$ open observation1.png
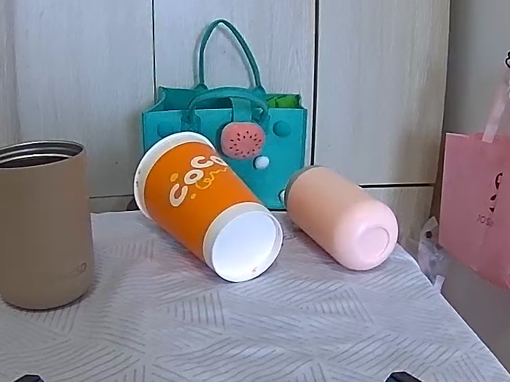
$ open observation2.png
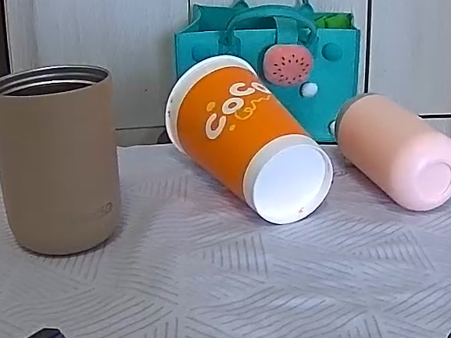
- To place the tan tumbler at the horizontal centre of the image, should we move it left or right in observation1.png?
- Right.
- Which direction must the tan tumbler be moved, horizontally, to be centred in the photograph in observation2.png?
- Right.
